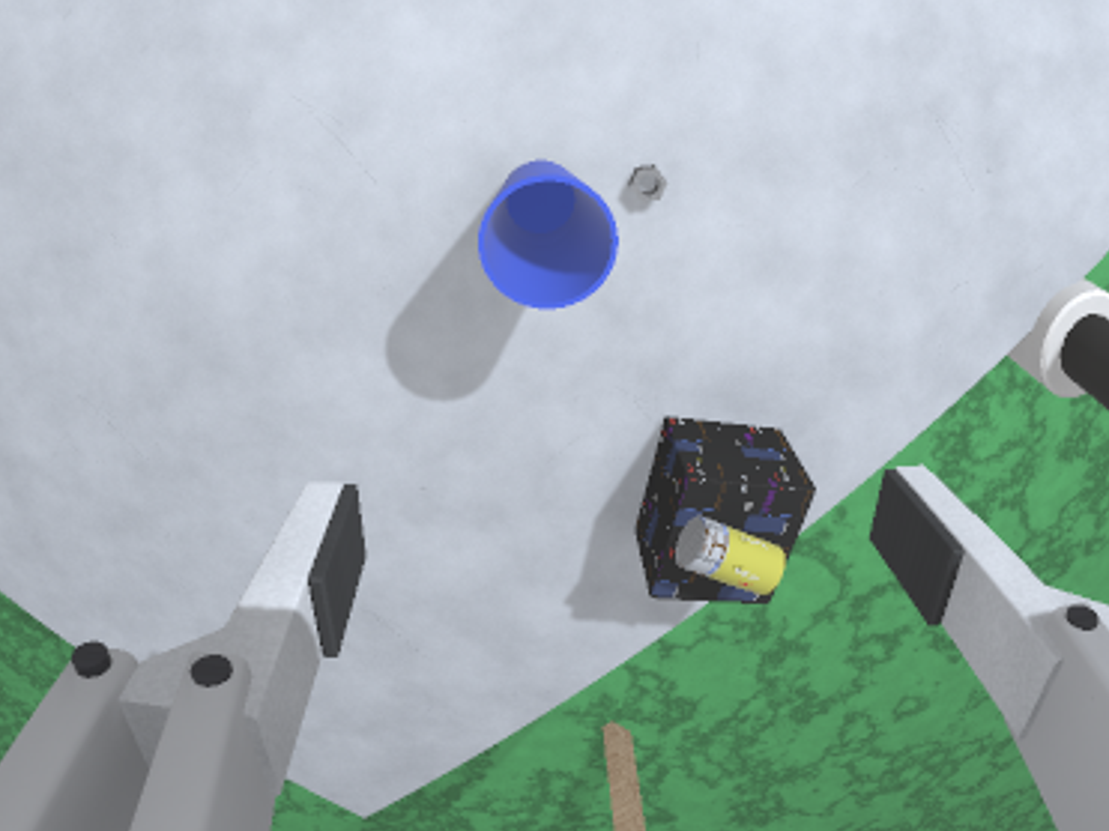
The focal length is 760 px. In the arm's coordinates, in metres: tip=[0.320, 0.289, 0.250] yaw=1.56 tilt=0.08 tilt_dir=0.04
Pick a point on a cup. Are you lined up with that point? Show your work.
Cup: pixel (548, 237)
Going straight down, the gripper lands at: (548, 179)
Error right in the image ≈ 0.005 m
Error up in the image ≈ -0.050 m
Image right, in the arm's axes = (cos(yaw), sin(yaw)) = (cos(1.56), sin(1.56)) = (0.011, 1.000)
Image up, in the arm's axes = (-sin(yaw), cos(yaw)) = (-1.000, 0.011)
Move = error right * image right + error up * image up = 0.005 * (0.011, 1.000) + (-0.050) * (-1.000, 0.011) = (0.050, 0.004) m
Goal = tip + move = (0.320, 0.289) + (0.050, 0.004) = (0.370, 0.293) m
Length of the move = sqrt(0.050^2 + 0.004^2) = 0.050 m
Lined up (within 0.02 m)? 0.050 >= 0.02, so no
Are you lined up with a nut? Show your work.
Nut: pixel (638, 174)
Going straight down, the gripper lands at: (548, 179)
Error right in the image ≈ 0.056 m
Error up in the image ≈ -0.013 m
Image right, in the arm's axes = (cos(yaw), sin(yaw)) = (cos(1.56), sin(1.56)) = (0.011, 1.000)
Image up, in the arm's axes = (-sin(yaw), cos(yaw)) = (-1.000, 0.011)
Move = error right * image right + error up * image up = 0.056 * (0.011, 1.000) + (-0.013) * (-1.000, 0.011) = (0.014, 0.056) m
Goal = tip + move = (0.320, 0.289) + (0.014, 0.056) = (0.334, 0.345) m
Length of the move = sqrt(0.014^2 + 0.056^2) = 0.058 m
Lined up (within 0.02 m)? 0.058 >= 0.02, so no
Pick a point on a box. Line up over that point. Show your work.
Box: pixel (721, 491)
Going straight down, the gripper lands at: (548, 179)
Error right in the image ≈ 0.106 m
Error up in the image ≈ -0.189 m
Image right, in the arm's axes = (cos(yaw), sin(yaw)) = (cos(1.56), sin(1.56)) = (0.011, 1.000)
Image up, in the arm's axes = (-sin(yaw), cos(yaw)) = (-1.000, 0.011)
Move = error right * image right + error up * image up = 0.106 * (0.011, 1.000) + (-0.189) * (-1.000, 0.011) = (0.190, 0.104) m
Goal = tip + move = (0.320, 0.289) + (0.190, 0.104) = (0.510, 0.393) m
Length of the move = sqrt(0.190^2 + 0.104^2) = 0.217 m
Lined up before the move (within 0.02 m)? 0.217 >= 0.02, so no
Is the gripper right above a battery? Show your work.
Battery: pixel (730, 557)
Going straight down, the gripper lands at: (548, 179)
Error right in the image ≈ 0.108 m
Error up in the image ≈ -0.215 m
Image right, in the arm's axes = (cos(yaw), sin(yaw)) = (cos(1.56), sin(1.56)) = (0.011, 1.000)
Image up, in the arm's axes = (-sin(yaw), cos(yaw)) = (-1.000, 0.011)
Move = error right * image right + error up * image up = 0.108 * (0.011, 1.000) + (-0.215) * (-1.000, 0.011) = (0.216, 0.106) m
Goal = tip + move = (0.320, 0.289) + (0.216, 0.106) = (0.536, 0.395) m
Length of the move = sqrt(0.216^2 + 0.106^2) = 0.241 m
Lined up (within 0.02 m)? 0.241 >= 0.02, so no
